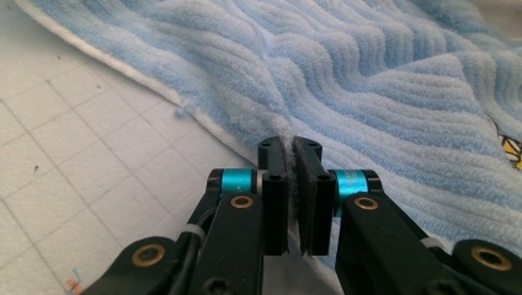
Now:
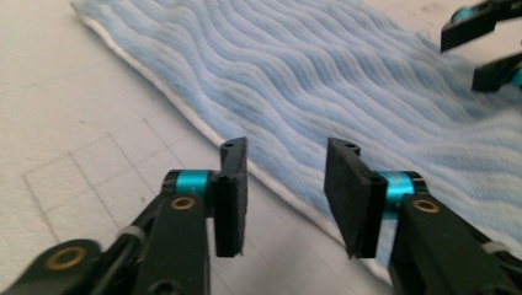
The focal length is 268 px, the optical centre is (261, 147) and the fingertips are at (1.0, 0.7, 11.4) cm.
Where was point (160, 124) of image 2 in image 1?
[66, 84]
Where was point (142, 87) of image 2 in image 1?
[47, 46]
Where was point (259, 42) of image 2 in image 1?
out of view
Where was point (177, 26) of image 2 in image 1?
out of view
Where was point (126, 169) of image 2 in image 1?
[19, 136]
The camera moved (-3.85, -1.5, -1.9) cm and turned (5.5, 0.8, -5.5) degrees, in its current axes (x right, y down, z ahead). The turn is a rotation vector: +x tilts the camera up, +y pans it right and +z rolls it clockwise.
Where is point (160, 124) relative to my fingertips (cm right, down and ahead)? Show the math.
In image 1: (66, 84)
Lens distortion: small
With the camera's turn undone = (66, 84) rotated by (-5.5, -0.8, 5.5) degrees = (70, 92)
Parallax in x = 70 - 160 = -90 px
Pixels from centre = 70 - 261 = -191 px
Depth = (focal length · move right - pixels from centre · move ahead) / parallax = (268 · (-3.85) - (-191) · (-1.9)) / (-90) = (-1031.8 - 362.9) / (-90) = -1394.7 / (-90) = 15.5 cm
Right of the camera = (x - centre x) · depth / focal length = (160 - 261) · 15.5 / 268 = -5.8 cm
Down from the camera = (y - centre y) · depth / focal length = (124 - 147) · 15.5 / 268 = -1.3 cm
From the fingertips = (right, down, depth) - fingertips = (-5.8, -1.3, 15.5) - (1.0, 0.7, 11.4) = (-6.8, -2.0, 4.1) cm
Would the fingertips close on that exact spot? no
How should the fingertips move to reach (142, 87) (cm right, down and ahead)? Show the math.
In image 1: (47, 46)
Lens distortion: small
With the camera's turn undone = (47, 46) rotated by (-5.5, -0.8, 5.5) degrees = (58, 54)
Parallax in x = 58 - 142 = -84 px
Pixels from centre = 58 - 261 = -203 px
Depth = (focal length · move right - pixels from centre · move ahead) / parallax = (268 · (-3.85) - (-203) · (-1.9)) / (-84) = (-1031.8 - 385.7) / (-84) = -1417.5 / (-84) = 16.9 cm
Right of the camera = (x - centre x) · depth / focal length = (142 - 261) · 16.9 / 268 = -7.5 cm
Down from the camera = (y - centre y) · depth / focal length = (87 - 147) · 16.9 / 268 = -3.8 cm
From the fingertips = (right, down, depth) - fingertips = (-7.5, -3.8, 16.9) - (1.0, 0.7, 11.4) = (-8.5, -4.5, 5.5) cm
Would the fingertips close on that exact spot? no
